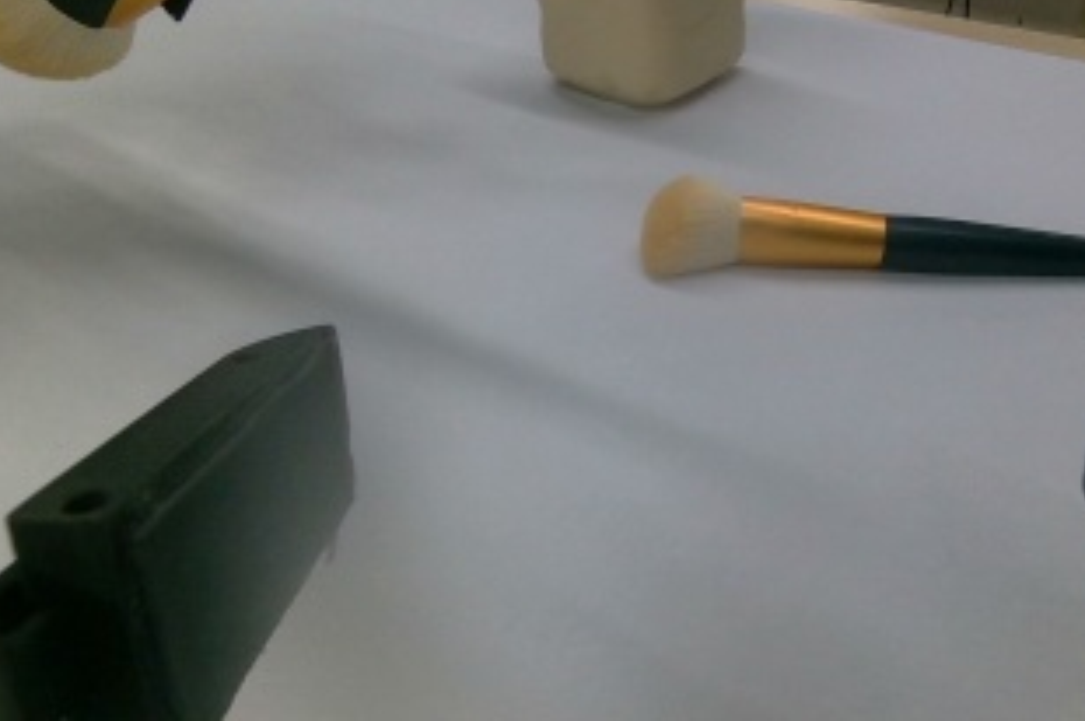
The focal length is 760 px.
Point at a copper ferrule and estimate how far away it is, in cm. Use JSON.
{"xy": [792, 232], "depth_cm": 24.3}
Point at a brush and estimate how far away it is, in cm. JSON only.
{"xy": [712, 229], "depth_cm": 24.1}
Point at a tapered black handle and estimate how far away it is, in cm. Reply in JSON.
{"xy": [939, 246], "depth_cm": 24.0}
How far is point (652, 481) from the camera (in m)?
0.185
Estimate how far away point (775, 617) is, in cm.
15.6
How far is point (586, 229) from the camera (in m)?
0.276
